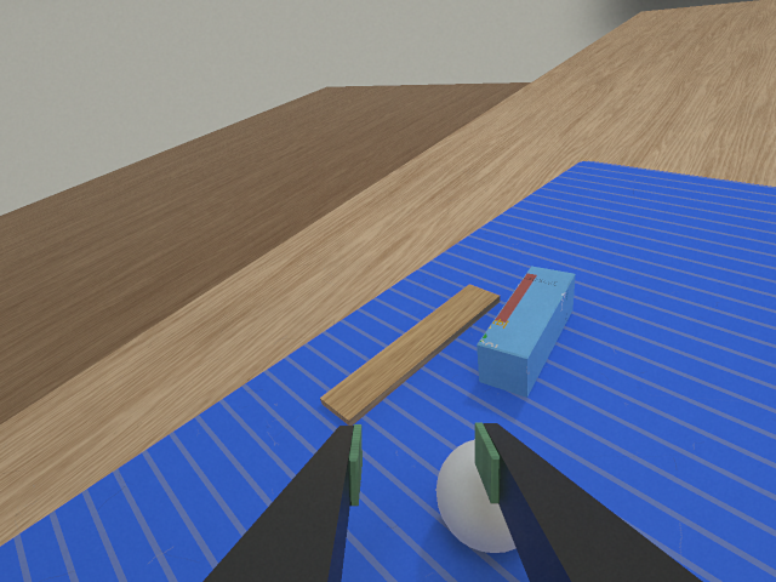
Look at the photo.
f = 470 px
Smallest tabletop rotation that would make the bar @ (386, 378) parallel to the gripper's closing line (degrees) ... 43
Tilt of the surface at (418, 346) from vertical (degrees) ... 90
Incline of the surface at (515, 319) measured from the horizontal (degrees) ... 0
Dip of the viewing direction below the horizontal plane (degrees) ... 34
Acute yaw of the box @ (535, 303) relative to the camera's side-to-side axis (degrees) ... 56
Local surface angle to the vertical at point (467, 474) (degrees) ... 65
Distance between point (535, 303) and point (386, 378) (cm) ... 9.1
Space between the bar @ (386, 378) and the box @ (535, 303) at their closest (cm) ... 1.8
